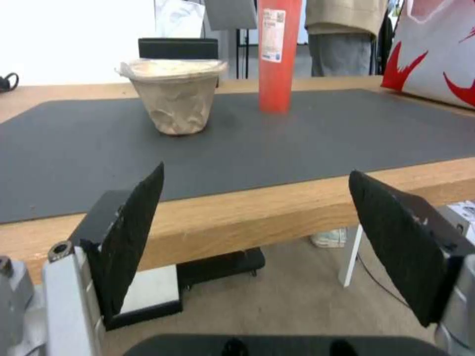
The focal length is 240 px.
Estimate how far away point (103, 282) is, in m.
0.079
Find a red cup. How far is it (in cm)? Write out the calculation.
Location: (279, 15)
Opposite edges: (259, 56), (294, 56)
Apparent span = 294 - 259 = 35 px
Actual span ≈ 5.9 cm
Depth = focal length · actual span / apparent span = 240 · 5.9 / 35 = 40.5 cm
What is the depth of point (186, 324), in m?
1.039
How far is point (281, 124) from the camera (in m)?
0.383
